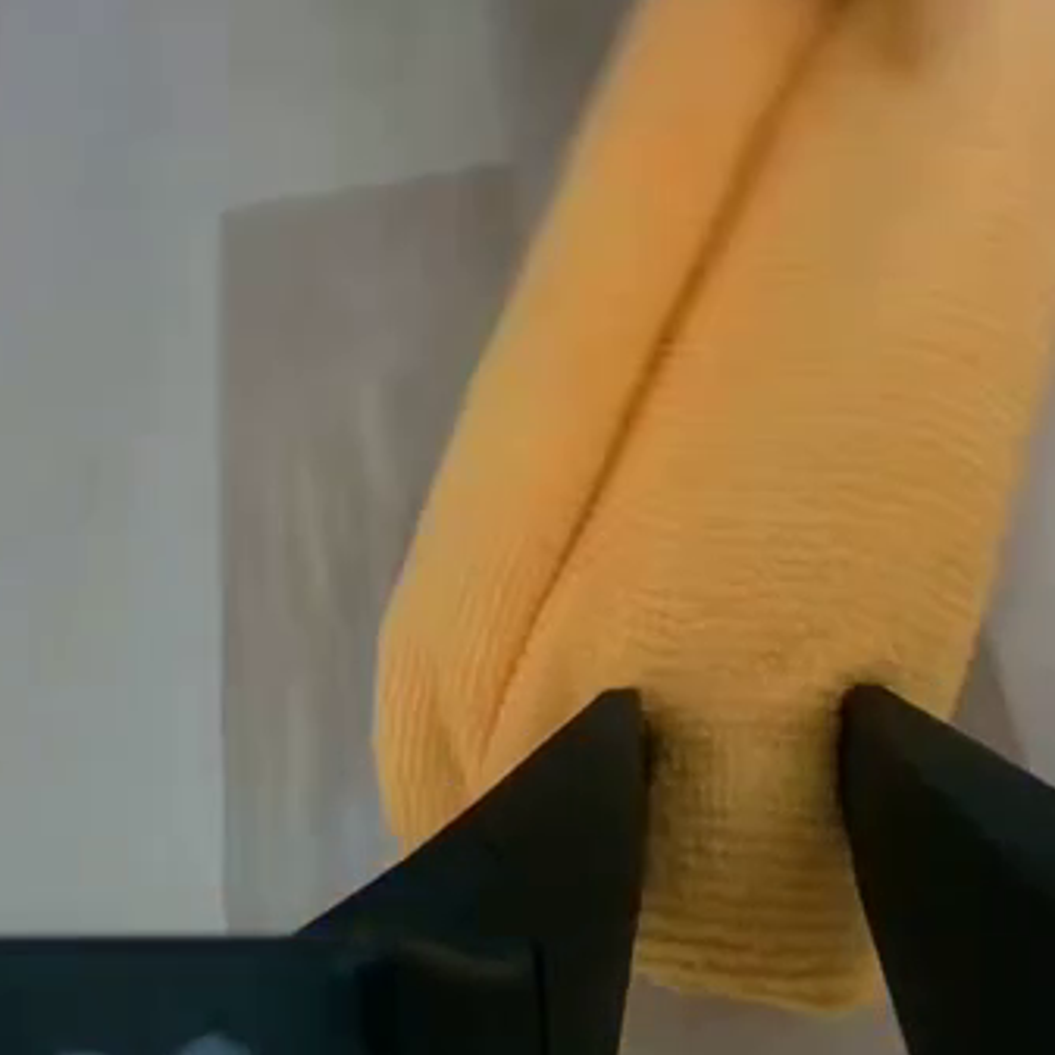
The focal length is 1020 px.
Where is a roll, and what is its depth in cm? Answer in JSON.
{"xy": [787, 455], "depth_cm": 11.5}
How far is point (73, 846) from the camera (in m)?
0.136
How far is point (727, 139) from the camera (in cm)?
13.2
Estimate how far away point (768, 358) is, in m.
0.120
